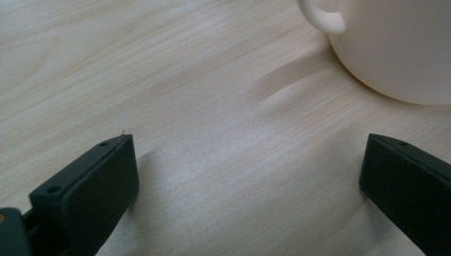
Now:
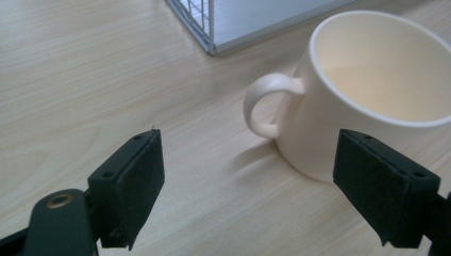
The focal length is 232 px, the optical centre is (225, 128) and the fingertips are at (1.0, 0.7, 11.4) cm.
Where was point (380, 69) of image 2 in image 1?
out of view
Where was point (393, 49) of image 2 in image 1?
out of view
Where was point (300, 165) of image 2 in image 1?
[376, 83]
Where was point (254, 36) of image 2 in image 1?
out of view
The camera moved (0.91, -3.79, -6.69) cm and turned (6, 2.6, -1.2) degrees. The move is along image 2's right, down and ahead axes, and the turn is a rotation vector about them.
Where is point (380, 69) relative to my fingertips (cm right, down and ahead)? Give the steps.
Match in image 1: out of view, so can't triangulate
Estimated depth ≈ 16.4 cm
Right of the camera = (x − centre x) × depth / focal length = (380 − 225) × 16.4 / 232 = 11.0 cm
Down from the camera = (y − centre y) × depth / focal length = (69 − 128) × 16.4 / 232 = -4.2 cm
Offset = (right, down, depth) − fingertips = (11.0, -4.2, 16.4) − (1.0, 0.7, 11.4) = (10.0, -4.9, 5.0) cm
Between the fingers? no
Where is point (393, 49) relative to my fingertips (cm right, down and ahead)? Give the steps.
Match in image 1: out of view, so can't triangulate
Estimated depth ≈ 15.3 cm
Right of the camera = (x − centre x) × depth / focal length = (393 − 225) × 15.3 / 232 = 11.1 cm
Down from the camera = (y − centre y) × depth / focal length = (49 − 128) × 15.3 / 232 = -5.2 cm
Offset = (right, down, depth) − fingertips = (11.1, -5.2, 15.3) − (1.0, 0.7, 11.4) = (10.1, -5.9, 3.9) cm
Between the fingers? no
